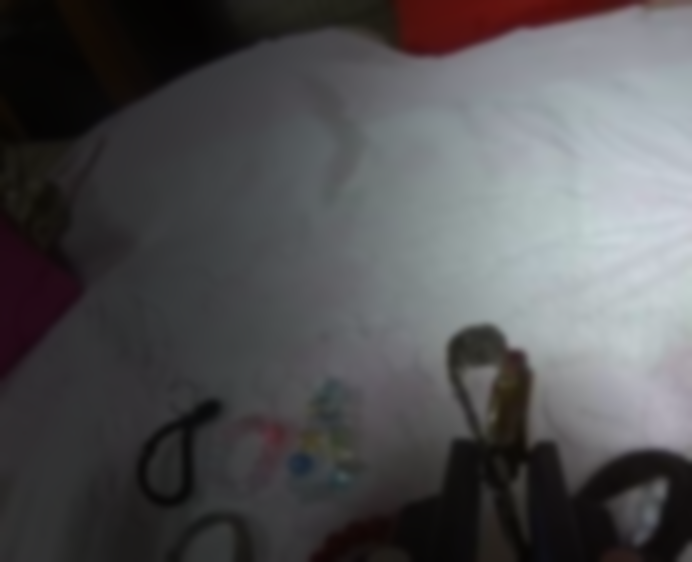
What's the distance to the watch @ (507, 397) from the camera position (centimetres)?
12.2
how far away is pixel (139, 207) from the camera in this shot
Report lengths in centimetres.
60.4
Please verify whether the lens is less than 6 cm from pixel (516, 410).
No.
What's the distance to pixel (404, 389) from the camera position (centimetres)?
22.8
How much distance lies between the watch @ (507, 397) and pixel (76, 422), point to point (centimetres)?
34.0
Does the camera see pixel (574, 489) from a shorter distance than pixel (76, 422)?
Yes.
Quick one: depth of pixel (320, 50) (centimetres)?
57.1
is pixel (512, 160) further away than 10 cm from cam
Yes.
